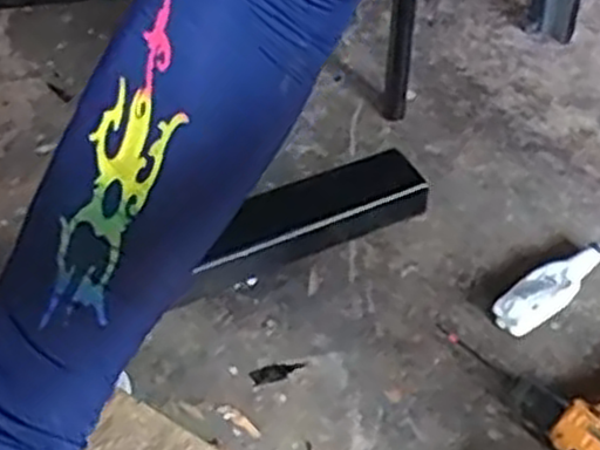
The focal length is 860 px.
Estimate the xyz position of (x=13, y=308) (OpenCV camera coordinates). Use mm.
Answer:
(-110, 32, 340)

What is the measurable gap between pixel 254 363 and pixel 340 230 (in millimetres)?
601

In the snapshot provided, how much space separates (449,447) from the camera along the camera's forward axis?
1.085 m

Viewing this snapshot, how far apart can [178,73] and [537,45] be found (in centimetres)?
150.9

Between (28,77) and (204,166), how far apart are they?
138.1 centimetres

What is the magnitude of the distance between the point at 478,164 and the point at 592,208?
19.4cm

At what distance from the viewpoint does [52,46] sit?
1698 millimetres

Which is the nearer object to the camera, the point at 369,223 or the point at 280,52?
the point at 280,52

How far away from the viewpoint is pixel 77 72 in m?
1.664

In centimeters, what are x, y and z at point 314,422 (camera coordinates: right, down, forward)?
(1.8, 24.0, 110.1)

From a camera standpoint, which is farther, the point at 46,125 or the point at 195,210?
the point at 46,125

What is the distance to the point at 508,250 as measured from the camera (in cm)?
131.0

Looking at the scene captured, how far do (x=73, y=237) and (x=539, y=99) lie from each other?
1.382 m

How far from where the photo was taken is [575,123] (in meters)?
1.541

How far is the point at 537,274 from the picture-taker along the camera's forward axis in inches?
48.53

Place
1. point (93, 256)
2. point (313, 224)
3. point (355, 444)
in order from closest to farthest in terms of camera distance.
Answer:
1. point (93, 256)
2. point (313, 224)
3. point (355, 444)

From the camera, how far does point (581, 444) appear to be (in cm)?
104.3

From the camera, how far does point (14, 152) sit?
1481 millimetres

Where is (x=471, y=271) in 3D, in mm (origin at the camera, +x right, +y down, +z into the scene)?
(251, 66, 1279)

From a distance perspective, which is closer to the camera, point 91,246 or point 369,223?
point 91,246

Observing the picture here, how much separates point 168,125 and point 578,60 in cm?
151.7

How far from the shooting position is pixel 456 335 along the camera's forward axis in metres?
1.197

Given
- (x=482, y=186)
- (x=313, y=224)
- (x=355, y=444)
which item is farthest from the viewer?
(x=482, y=186)
